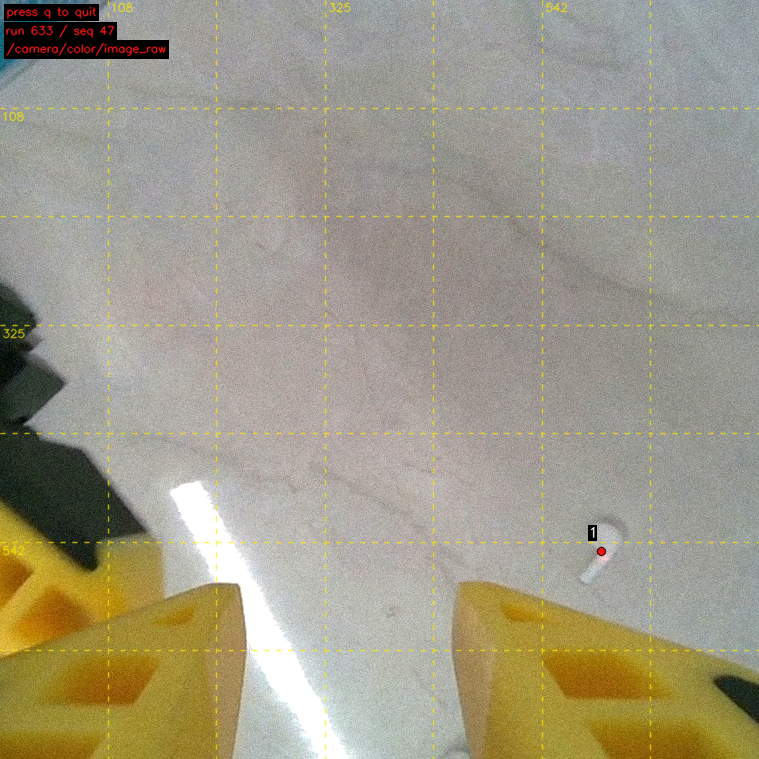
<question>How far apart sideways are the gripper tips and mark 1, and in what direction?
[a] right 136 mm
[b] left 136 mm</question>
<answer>a</answer>
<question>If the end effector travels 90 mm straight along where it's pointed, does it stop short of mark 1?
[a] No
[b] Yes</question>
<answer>b</answer>
